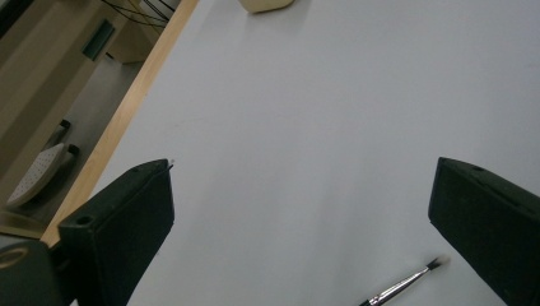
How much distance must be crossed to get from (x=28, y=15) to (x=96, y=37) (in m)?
0.25

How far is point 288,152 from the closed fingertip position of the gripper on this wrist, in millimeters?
138

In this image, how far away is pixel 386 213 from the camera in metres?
0.19

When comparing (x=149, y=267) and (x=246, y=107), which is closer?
(x=149, y=267)

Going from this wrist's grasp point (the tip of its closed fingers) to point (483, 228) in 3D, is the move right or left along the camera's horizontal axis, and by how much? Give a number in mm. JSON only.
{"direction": "right", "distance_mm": 49}

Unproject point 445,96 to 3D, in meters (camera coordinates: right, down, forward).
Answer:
(0.135, -0.044, 0.212)

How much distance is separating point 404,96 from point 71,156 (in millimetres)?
1931

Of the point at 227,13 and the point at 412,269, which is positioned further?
the point at 227,13

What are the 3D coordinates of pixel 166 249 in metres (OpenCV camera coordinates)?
(-0.098, 0.091, 0.259)

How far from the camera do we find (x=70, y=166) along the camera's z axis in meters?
1.61

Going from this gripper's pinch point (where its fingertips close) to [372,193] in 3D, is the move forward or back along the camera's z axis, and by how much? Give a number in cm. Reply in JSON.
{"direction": "forward", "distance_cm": 8.8}

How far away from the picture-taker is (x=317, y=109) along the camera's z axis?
0.852 feet

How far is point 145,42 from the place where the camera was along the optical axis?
1.62 meters

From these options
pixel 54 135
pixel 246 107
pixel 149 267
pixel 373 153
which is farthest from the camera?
pixel 54 135

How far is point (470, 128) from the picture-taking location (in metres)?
0.19

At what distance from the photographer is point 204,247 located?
0.24 meters

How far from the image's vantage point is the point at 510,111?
187mm

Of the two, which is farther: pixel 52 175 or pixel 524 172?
pixel 52 175

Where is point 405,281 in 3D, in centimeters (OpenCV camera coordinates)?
(8.3, 7.8, 16.8)

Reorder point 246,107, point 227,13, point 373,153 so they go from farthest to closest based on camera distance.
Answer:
point 227,13
point 246,107
point 373,153

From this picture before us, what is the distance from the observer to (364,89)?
0.809ft

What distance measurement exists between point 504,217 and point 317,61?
0.25 metres

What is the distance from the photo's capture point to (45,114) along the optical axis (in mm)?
1148

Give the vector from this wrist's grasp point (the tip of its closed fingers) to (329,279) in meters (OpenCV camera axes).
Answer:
(0.030, 0.079, 0.074)

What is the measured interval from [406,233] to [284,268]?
8.9 cm

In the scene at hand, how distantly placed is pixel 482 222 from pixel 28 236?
5.021ft

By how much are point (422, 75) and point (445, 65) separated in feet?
0.06
